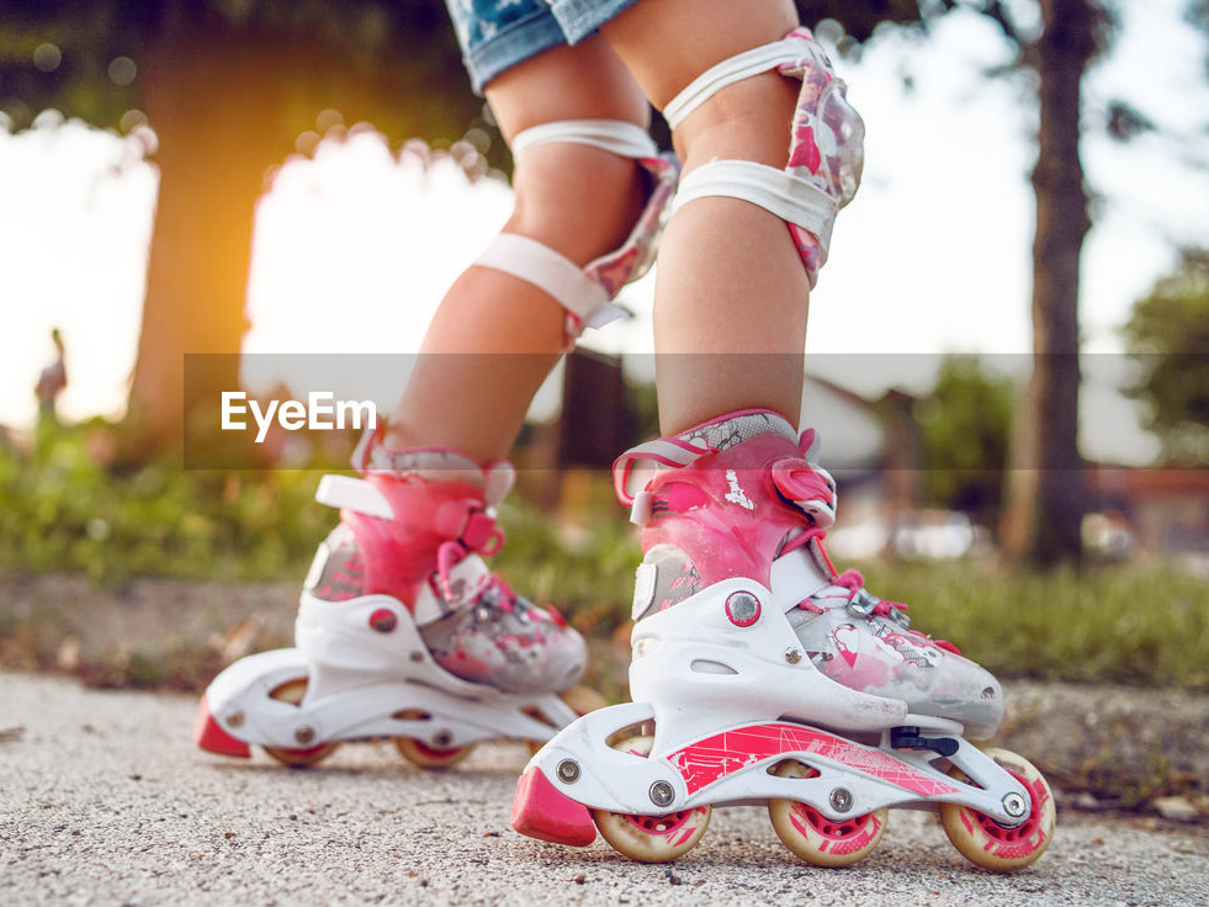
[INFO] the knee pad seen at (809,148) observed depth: 78 centimeters
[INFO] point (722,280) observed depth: 78 centimeters
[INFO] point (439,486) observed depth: 95 centimeters
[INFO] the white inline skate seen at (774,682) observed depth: 75 centimeters
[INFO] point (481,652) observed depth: 96 centimeters
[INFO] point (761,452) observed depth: 77 centimeters
